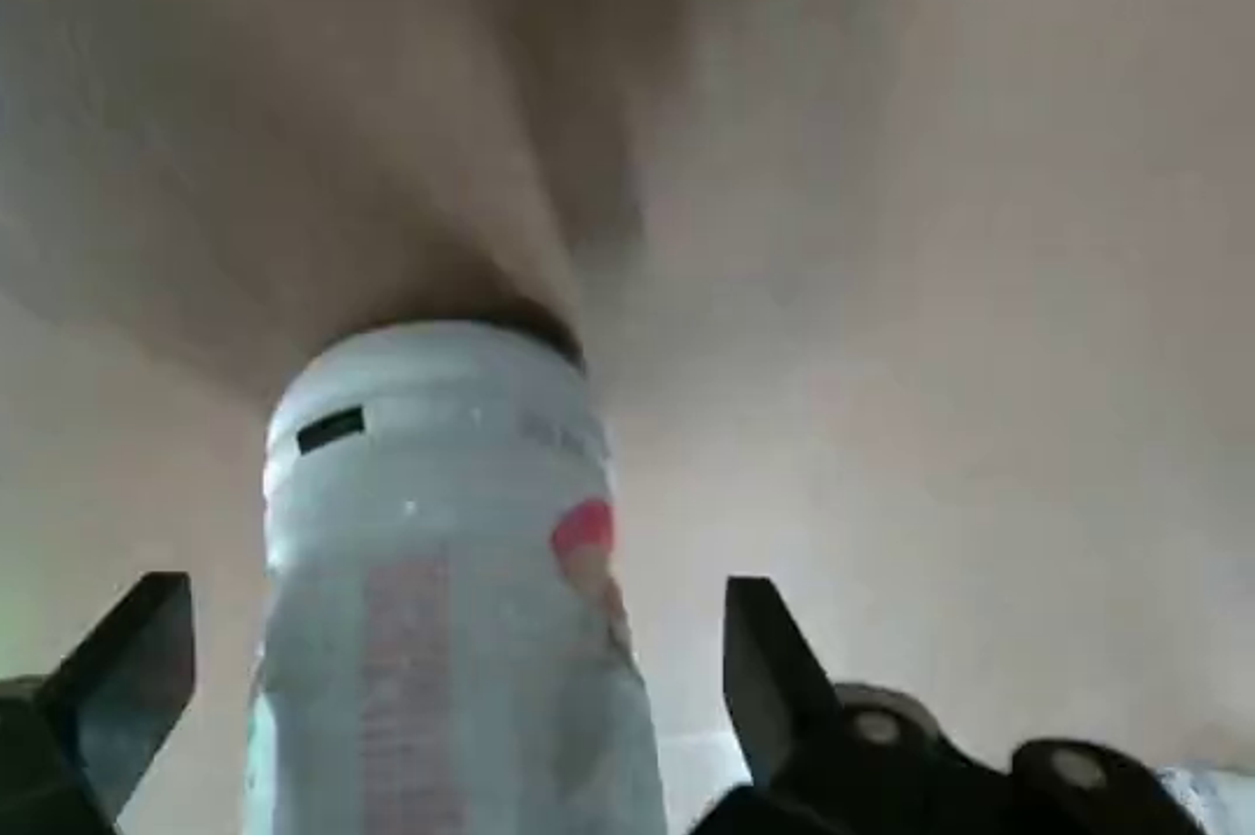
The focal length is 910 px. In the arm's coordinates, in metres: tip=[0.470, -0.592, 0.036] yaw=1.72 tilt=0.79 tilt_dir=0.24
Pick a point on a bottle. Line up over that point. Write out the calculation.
Bottle: at (449, 609)
Spot straight below the gripper: (454, 391)
Gap right in the picture ≈ -0.001 m
Gap up in the picture ≈ 0.028 m, after correcting for the viewing angle (in raw pixels, the point is below the landing spot)
Picture right, in the arm's axes = (cos(yaw), sin(yaw)) = (cos(1.72), sin(1.72)) = (-0.149, 0.989)
Picture up, in the arm's axes = (-sin(yaw), cos(yaw)) = (-0.989, -0.149)
Move = gap right × picture right + gap up × picture up = -0.001 × (-0.149, 0.989) + 0.028 × (-0.989, -0.149) = (-0.028, -0.005) m
Goal = tip + move = (0.470, -0.592) + (-0.028, -0.005) = (0.442, -0.597) m
Distance to move = √((-0.028)² + (-0.005)²) = 0.028 m
Lined up already (within 0.02 m)? 0.028 ≥ 0.02, so no
